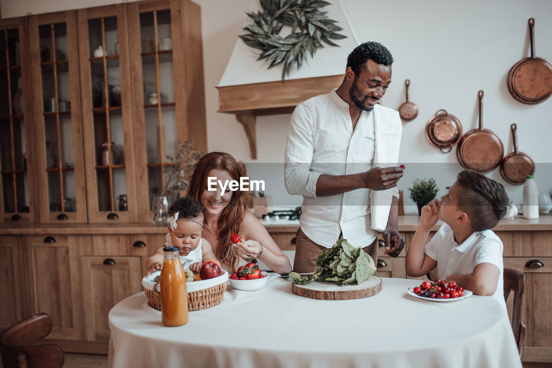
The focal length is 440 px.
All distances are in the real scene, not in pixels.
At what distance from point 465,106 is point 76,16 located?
275 centimetres

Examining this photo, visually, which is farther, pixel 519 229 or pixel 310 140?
pixel 519 229

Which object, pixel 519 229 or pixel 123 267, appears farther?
pixel 123 267

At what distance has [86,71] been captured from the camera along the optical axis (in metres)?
3.17

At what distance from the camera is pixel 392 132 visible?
1.94m

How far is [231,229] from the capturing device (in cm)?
177

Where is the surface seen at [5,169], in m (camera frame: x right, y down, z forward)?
(-2.07, -0.11, 3.41)

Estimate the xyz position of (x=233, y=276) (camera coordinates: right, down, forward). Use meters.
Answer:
(-0.14, 0.31, 1.50)

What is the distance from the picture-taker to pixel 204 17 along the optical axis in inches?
128

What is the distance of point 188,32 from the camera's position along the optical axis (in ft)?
10.1

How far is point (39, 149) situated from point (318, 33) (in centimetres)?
218

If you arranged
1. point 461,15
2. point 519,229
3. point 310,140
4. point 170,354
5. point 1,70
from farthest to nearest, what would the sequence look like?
point 1,70 > point 461,15 > point 519,229 > point 310,140 > point 170,354

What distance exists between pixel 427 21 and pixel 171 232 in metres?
2.33

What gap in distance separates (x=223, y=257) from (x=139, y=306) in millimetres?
461

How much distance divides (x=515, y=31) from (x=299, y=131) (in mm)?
1768

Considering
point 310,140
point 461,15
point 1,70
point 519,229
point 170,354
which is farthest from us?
point 1,70

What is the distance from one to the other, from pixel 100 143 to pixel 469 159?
2.54 metres

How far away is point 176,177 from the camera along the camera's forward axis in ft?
10.0

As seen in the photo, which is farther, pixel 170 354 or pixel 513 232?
pixel 513 232

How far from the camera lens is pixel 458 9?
2.81m

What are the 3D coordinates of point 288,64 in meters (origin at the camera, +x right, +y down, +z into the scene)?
(0.07, -0.72, 2.68)

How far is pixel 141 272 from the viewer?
2813 millimetres

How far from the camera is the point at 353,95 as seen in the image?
1.85 m
